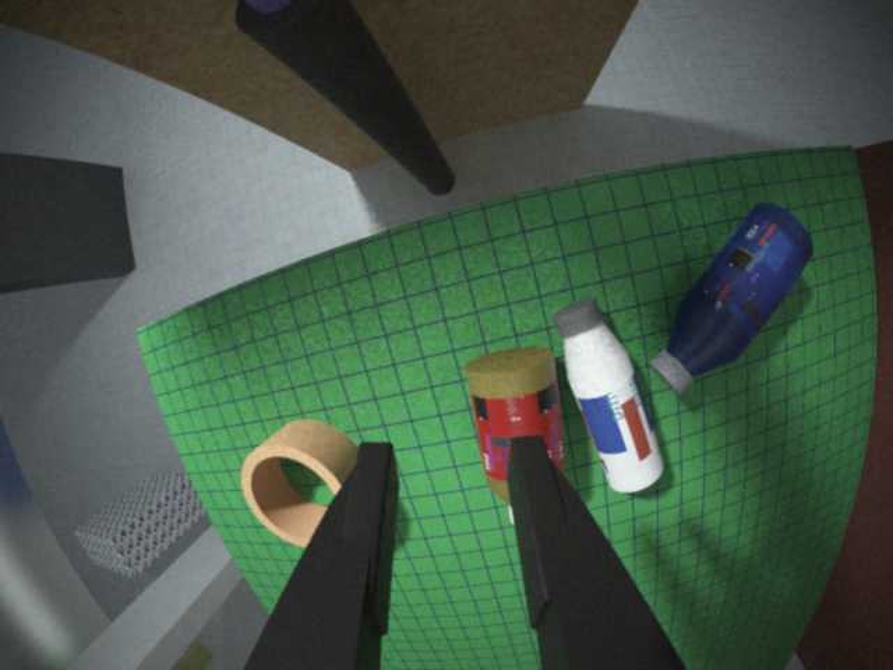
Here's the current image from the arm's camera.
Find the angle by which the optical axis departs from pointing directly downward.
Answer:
13°.
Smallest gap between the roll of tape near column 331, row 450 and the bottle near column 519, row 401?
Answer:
9 cm.
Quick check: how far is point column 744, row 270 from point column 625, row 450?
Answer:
14 cm.
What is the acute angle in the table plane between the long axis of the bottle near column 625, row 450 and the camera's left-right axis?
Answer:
63°.
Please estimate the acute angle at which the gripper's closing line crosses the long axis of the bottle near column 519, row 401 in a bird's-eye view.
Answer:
81°.
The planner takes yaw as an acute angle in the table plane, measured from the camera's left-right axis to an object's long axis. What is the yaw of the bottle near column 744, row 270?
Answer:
49°.
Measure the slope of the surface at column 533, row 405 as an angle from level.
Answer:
22°.
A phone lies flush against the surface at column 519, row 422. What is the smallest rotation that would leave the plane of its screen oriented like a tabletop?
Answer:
2°.
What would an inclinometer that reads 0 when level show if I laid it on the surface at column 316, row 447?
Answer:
90°.
